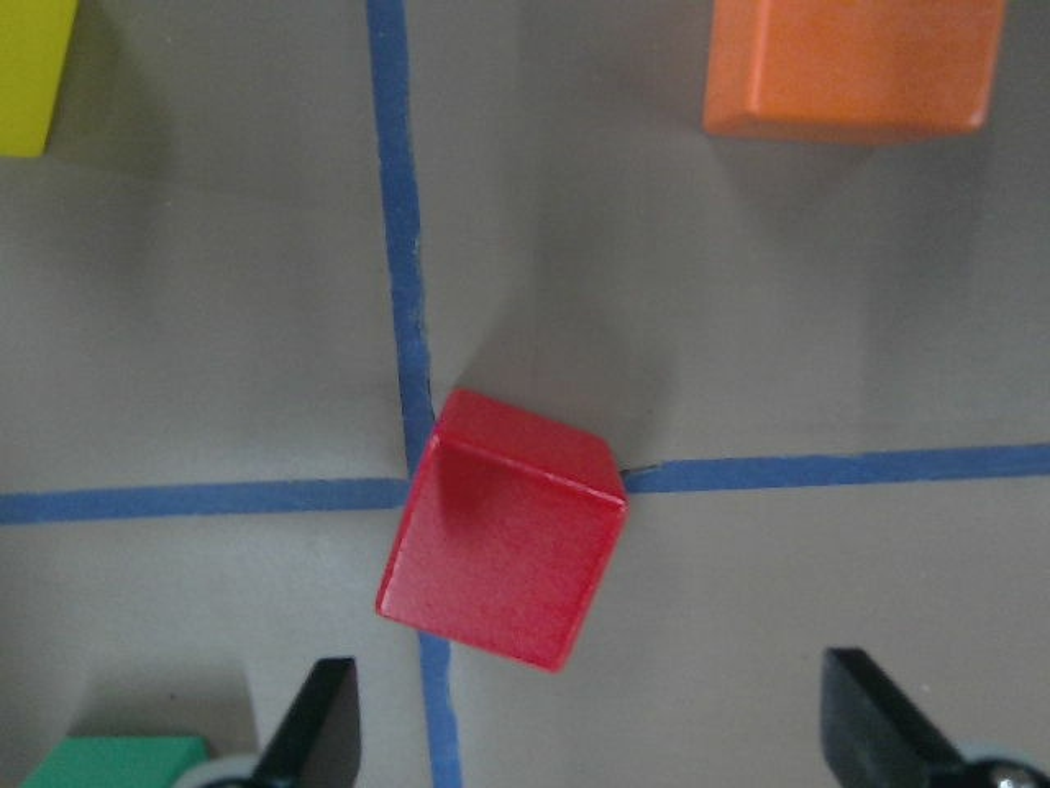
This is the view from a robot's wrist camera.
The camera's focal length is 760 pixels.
1. What does the red block measure across, in metres?
0.049
2. what depth is the red block at
(Unit: metres)
0.180
